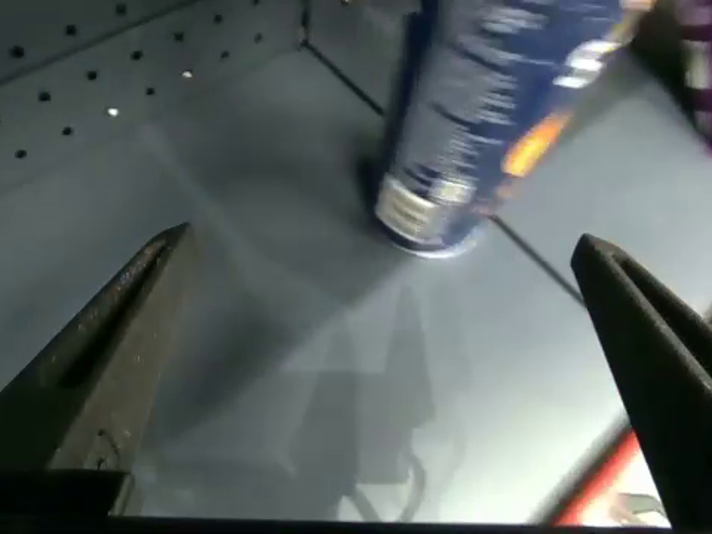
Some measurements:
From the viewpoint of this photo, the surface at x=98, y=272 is 22 cm away.
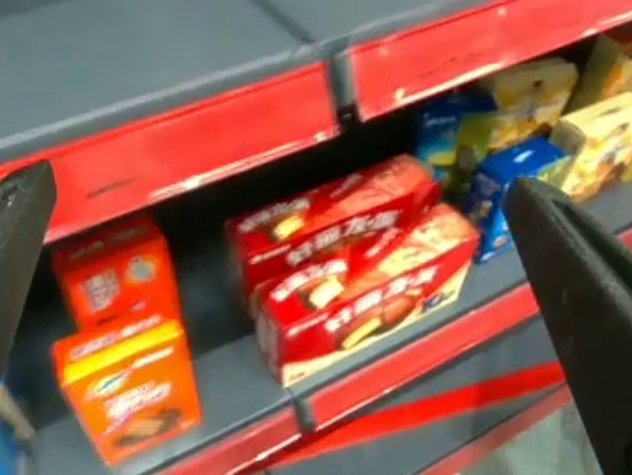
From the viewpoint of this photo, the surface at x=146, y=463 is 56 cm away.
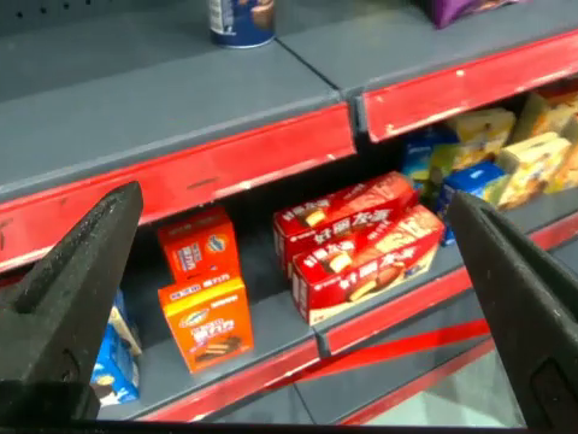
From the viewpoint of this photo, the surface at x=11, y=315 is 7 cm away.
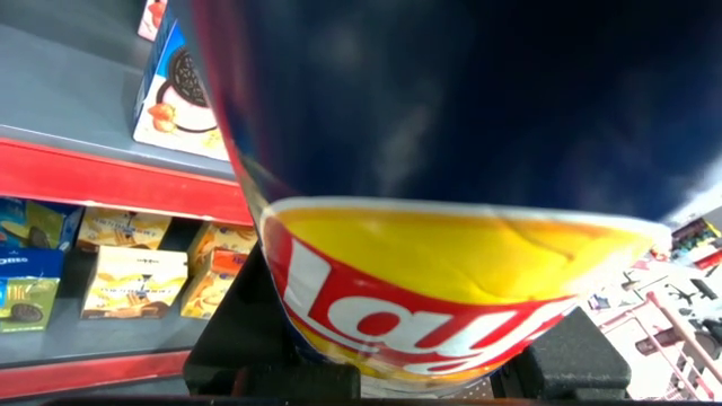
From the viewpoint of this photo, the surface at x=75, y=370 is 52 cm away.
